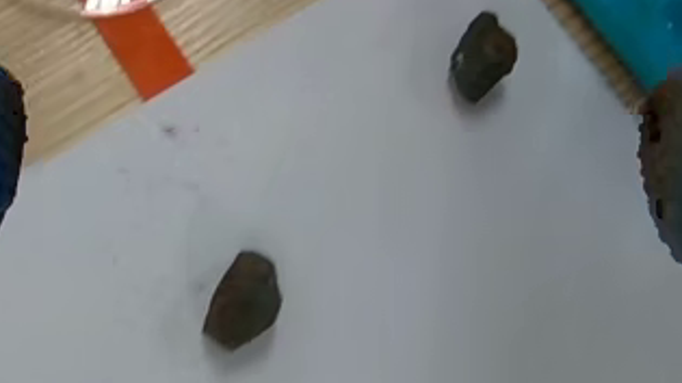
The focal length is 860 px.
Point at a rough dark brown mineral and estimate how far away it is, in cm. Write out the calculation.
Location: (243, 308)
Opposite edges: (221, 345), (271, 262)
Size in pixels = sqrt((271 - 221)**2 + (345 - 262)**2) = 97 px
Physical size ~ 2.7 cm
Distance from the camera = focal length * physical size / size in pixels = 860 * 2.7 / 97 = 23.9 cm
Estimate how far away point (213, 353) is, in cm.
24.9
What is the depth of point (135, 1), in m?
0.28
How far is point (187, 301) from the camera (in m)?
0.25
